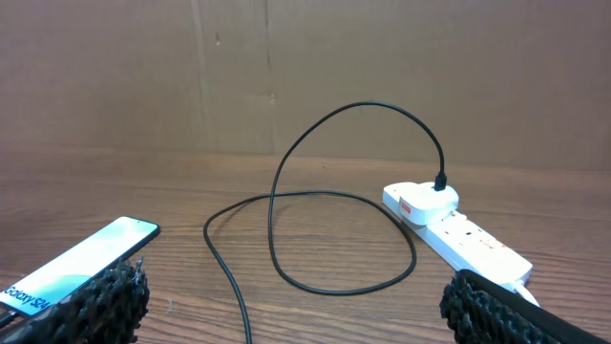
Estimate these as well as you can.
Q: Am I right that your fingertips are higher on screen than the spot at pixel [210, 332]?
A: yes
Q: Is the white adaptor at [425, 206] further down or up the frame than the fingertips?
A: up
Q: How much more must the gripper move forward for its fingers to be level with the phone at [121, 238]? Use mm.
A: roughly 252 millimetres
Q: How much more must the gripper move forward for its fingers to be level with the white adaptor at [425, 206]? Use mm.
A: roughly 248 millimetres
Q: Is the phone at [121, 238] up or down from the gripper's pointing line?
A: down
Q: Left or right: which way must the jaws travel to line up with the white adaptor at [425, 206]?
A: right
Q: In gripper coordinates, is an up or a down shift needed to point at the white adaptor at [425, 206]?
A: down
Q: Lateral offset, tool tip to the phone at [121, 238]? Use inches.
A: 9.3 inches left
